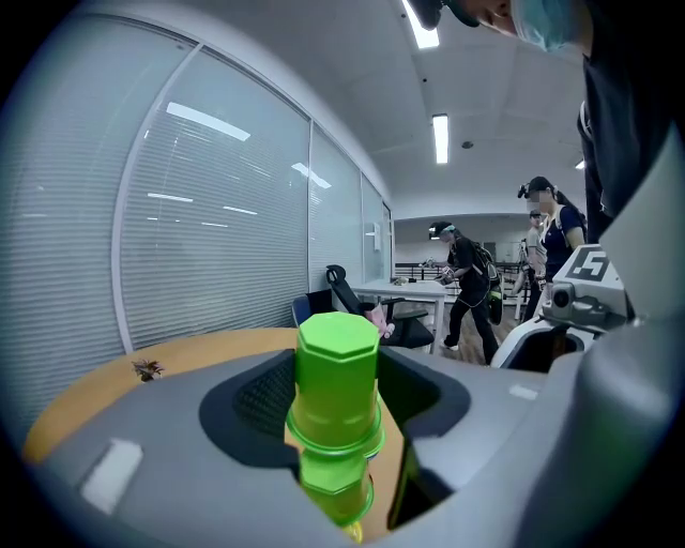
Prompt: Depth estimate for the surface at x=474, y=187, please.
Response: That's 2864 millimeters.

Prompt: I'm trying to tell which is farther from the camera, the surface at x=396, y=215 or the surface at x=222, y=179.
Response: The surface at x=396, y=215 is more distant.

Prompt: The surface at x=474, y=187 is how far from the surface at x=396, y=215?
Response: approx 2051 millimeters

